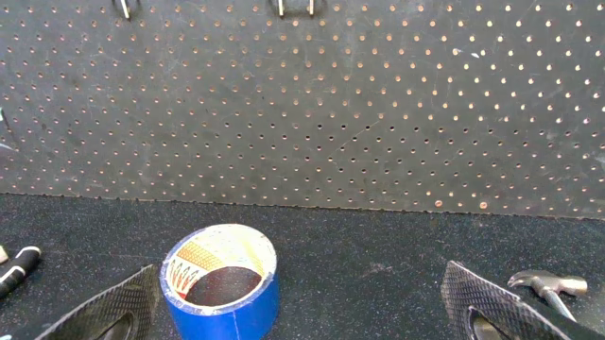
<question>Is the surface at (116, 323) more remote from the camera than the hammer at (548, 282)? Answer yes or no.</question>
<answer>no</answer>
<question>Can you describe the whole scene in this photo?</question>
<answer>A roll of tape stands on a dark, speckled work surface, with a claw hammer to the right and a black object with a pale band at the left edge. Behind them is a dark pegboard full of small holes, with a few metal hooks near the top. Two gripper fingers reach in from the bottom of the view.</answer>
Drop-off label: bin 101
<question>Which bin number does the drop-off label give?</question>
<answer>Bin 101</answer>
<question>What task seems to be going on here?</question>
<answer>Possibly picking up or sorting workshop items</answer>
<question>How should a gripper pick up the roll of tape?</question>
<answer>Close the fingers gently around its outer sides so that it isn't crushed.</answer>
